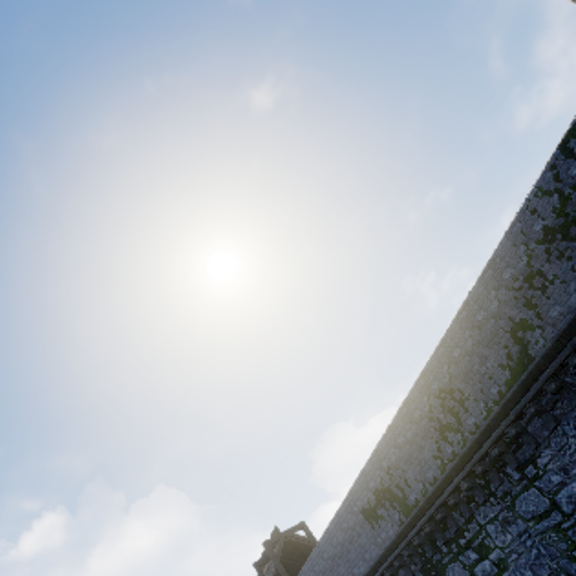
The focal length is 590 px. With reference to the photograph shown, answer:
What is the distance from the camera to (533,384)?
631 inches

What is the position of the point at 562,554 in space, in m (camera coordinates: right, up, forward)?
(7.64, -7.64, 16.87)

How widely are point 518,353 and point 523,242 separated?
116 inches

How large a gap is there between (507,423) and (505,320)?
302 centimetres

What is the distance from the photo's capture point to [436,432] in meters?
19.0

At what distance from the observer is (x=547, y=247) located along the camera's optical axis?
14780 mm

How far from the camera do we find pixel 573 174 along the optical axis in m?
14.0

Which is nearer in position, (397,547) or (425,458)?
(425,458)

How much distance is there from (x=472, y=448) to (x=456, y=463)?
906 mm

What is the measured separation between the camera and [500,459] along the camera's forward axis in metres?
17.9

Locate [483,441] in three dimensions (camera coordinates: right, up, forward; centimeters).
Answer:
(567, -465, 1770)

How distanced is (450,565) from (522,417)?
23.6 ft

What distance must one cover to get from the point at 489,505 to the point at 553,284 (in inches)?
309

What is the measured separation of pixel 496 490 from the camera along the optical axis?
18.2m

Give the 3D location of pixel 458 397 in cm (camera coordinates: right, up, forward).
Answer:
(498, -340, 1797)

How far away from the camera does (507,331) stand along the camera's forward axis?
16.1 meters

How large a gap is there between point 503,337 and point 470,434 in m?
3.46

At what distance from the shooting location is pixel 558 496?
1656 cm

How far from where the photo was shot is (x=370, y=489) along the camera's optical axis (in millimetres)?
22474
